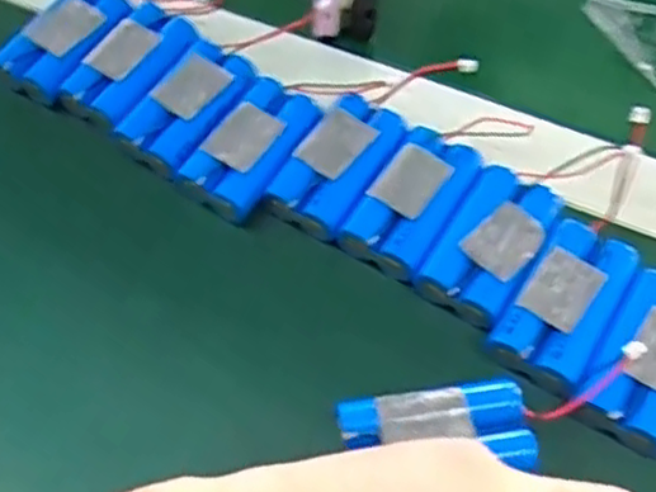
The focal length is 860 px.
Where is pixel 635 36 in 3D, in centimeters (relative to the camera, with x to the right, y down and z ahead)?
(15.2, -10.4, 43.4)

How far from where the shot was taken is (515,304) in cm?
33.2

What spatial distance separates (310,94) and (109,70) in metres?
0.090

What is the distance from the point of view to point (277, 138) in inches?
14.32

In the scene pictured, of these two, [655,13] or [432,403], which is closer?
[432,403]

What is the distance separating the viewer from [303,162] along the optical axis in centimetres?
36.2

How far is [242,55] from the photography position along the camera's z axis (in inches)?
15.45

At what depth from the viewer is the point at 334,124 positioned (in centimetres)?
36.9

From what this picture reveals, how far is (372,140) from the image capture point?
367 mm

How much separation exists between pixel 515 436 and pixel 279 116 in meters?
0.166

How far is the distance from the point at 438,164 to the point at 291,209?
0.064 m

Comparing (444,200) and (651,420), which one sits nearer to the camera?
(651,420)

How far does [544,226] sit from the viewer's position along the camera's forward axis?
0.353 metres

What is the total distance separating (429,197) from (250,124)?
0.082 m

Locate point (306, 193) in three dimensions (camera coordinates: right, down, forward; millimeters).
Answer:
(-9, -22, 356)

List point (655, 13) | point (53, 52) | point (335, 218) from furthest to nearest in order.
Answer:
point (655, 13) > point (53, 52) > point (335, 218)

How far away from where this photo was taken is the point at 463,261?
341 millimetres

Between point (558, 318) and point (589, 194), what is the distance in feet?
0.189

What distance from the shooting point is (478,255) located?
342mm

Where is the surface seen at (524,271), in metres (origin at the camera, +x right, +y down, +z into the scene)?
(0.076, 0.010, 0.339)

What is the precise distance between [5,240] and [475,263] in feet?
1.014

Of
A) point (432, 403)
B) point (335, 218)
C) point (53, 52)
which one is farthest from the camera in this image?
point (53, 52)
